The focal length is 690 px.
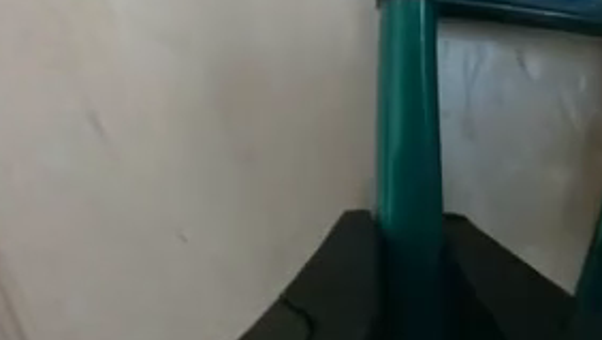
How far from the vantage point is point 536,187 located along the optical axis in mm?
100

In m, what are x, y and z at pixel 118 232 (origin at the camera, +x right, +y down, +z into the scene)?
(-0.026, 0.009, 0.103)

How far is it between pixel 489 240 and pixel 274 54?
40mm

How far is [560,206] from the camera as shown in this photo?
10.0 cm

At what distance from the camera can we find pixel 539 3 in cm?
8.8

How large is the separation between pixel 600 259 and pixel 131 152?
0.07 metres

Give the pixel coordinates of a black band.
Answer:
[564, 3]

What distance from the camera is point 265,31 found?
0.10 meters

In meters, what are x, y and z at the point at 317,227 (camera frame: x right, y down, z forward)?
(0.003, 0.008, 0.103)

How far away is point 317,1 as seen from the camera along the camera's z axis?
0.10 metres

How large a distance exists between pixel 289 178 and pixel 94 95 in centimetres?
3.0

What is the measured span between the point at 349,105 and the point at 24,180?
0.157 feet

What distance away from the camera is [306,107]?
101 millimetres

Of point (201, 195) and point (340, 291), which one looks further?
point (201, 195)

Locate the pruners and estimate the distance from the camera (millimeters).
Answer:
(408, 129), 90 millimeters

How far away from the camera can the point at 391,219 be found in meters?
0.09

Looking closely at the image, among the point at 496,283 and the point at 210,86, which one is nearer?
the point at 496,283

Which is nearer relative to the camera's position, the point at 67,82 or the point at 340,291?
the point at 340,291

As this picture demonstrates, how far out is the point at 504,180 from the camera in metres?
0.10
